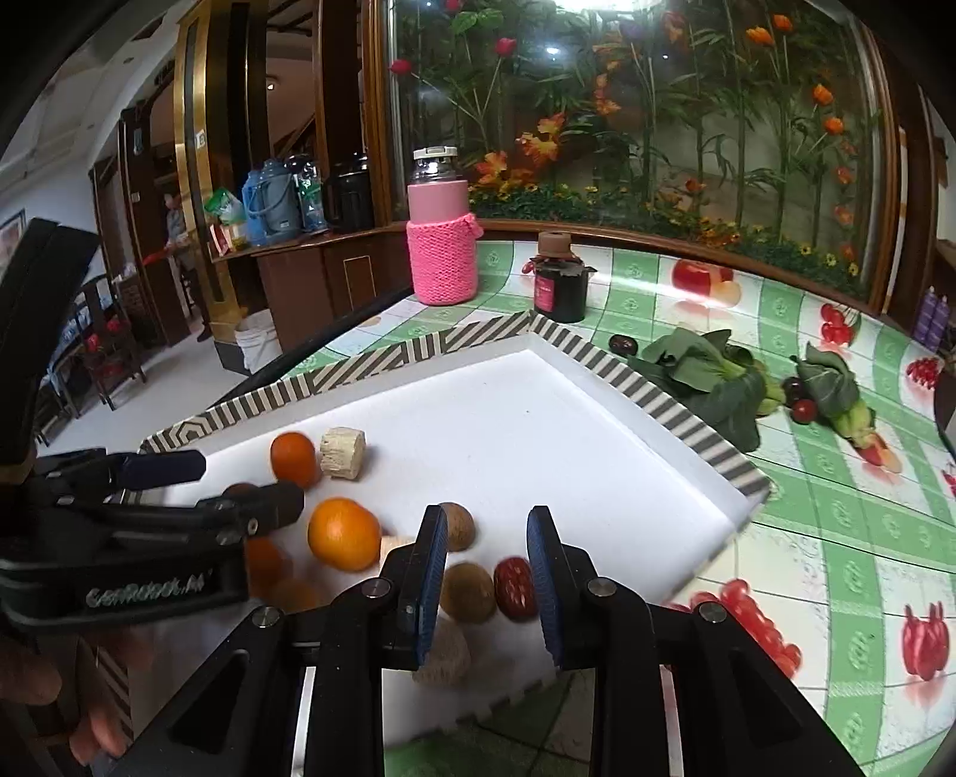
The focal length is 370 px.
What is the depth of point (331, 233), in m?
1.18
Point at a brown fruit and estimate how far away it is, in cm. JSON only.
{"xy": [469, 592], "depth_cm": 13.1}
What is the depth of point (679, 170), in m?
0.81
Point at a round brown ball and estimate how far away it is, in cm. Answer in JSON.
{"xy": [459, 526], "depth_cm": 16.2}
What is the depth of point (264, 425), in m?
0.23
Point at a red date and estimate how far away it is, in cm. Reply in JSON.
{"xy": [515, 587], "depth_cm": 13.5}
